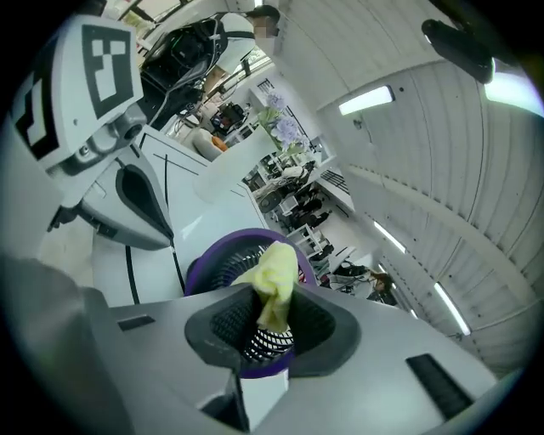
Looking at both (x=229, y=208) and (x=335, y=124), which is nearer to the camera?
(x=229, y=208)

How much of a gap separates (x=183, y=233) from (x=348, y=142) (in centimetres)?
377.7

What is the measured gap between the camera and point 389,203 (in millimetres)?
2498

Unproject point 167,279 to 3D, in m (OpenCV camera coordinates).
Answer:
(-0.166, 0.094, 0.151)

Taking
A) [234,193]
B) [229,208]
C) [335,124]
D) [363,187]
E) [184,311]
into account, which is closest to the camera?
[184,311]

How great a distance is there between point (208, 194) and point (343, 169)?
169.13 inches

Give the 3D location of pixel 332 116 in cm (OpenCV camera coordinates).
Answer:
(141.8, -250.5, 250.6)

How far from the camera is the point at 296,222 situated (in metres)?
4.109

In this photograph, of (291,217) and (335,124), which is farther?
(291,217)

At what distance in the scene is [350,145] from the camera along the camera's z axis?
2742 millimetres

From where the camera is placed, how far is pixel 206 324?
0.047 m

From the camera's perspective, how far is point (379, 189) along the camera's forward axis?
2.639m

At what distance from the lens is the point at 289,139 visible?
0.257 m

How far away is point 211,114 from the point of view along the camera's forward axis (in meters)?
2.388

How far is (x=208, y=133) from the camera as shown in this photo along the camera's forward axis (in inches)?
83.04

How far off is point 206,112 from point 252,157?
353.7cm

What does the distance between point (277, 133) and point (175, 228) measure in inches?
11.18
